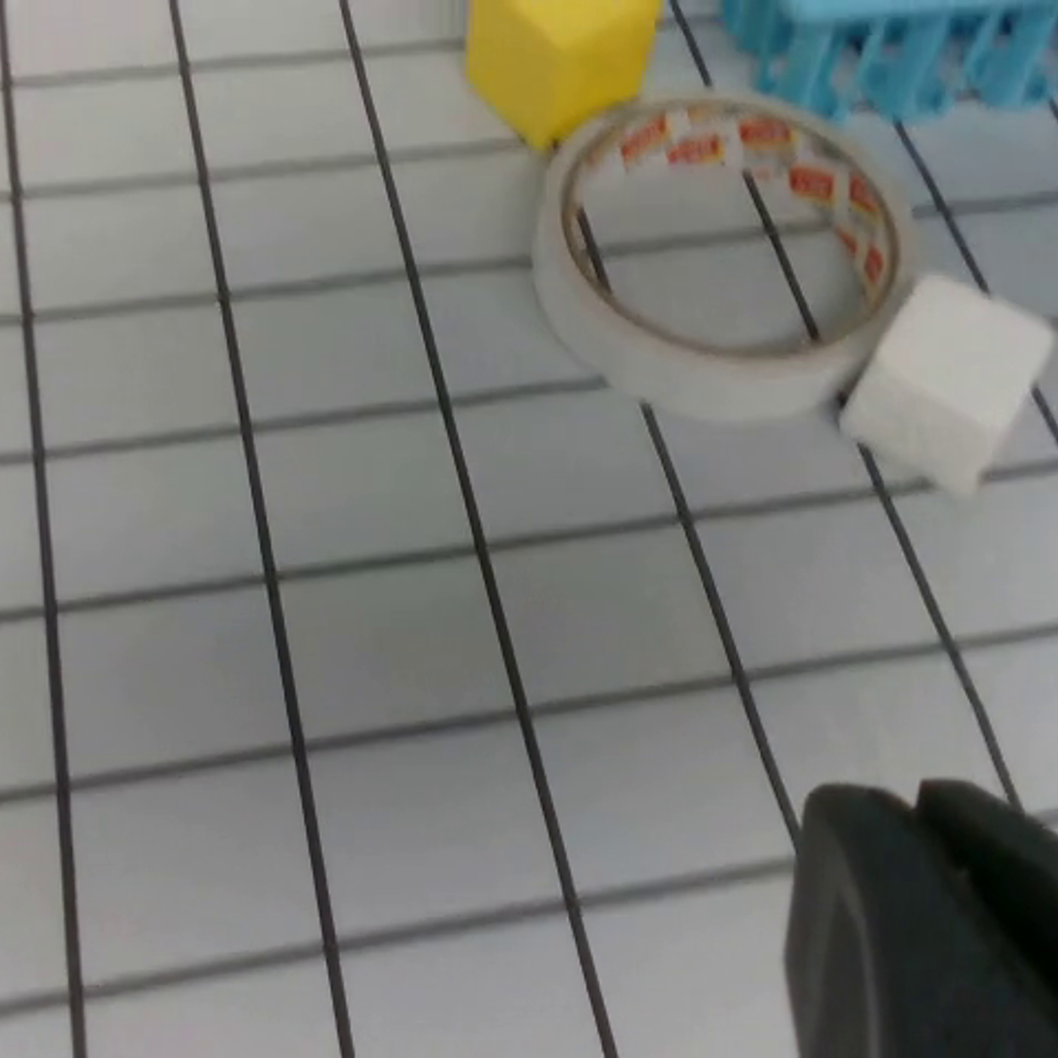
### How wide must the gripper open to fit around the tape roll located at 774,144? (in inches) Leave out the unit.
3.6

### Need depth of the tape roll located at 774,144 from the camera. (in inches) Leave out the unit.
14.5

